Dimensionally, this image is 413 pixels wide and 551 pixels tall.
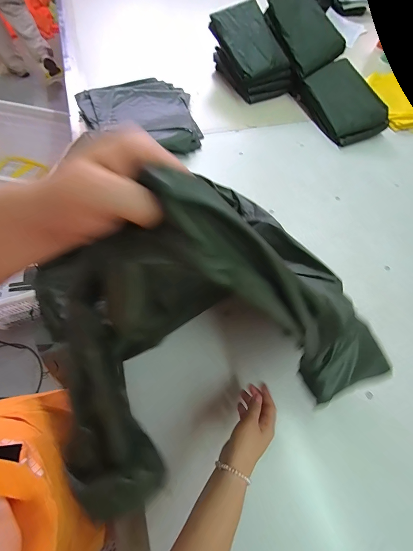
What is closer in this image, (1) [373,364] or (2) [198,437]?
(1) [373,364]

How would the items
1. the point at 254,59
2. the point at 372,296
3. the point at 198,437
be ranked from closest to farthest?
the point at 198,437
the point at 372,296
the point at 254,59

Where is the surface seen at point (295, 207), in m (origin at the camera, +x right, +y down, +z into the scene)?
(0.256, -0.197, 0.710)

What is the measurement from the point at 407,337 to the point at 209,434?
49.1 cm

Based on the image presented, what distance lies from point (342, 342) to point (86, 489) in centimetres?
37.2

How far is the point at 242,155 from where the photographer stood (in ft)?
2.578

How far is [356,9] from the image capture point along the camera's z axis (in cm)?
131.8

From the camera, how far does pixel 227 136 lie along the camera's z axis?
32.11 inches

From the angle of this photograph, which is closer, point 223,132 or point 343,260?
point 343,260

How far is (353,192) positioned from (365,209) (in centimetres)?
6.5

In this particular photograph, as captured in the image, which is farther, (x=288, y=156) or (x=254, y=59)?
(x=254, y=59)

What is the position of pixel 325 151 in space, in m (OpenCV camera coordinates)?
(0.394, -0.410, 0.813)

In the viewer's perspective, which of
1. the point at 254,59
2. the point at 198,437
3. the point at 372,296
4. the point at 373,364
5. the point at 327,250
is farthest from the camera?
the point at 254,59

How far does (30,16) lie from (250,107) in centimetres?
216.6

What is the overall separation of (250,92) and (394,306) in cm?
84.5

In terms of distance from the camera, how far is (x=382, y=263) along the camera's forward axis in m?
0.649

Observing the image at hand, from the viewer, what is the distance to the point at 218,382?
0.490m

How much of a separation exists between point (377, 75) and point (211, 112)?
2.407 feet

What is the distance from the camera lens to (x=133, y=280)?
7.01 inches

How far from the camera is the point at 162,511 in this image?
39.5cm

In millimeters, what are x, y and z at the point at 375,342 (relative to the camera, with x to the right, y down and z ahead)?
(244, 98, 356)

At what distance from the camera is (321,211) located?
0.710 metres

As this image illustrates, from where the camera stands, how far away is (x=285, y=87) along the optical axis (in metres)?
0.907
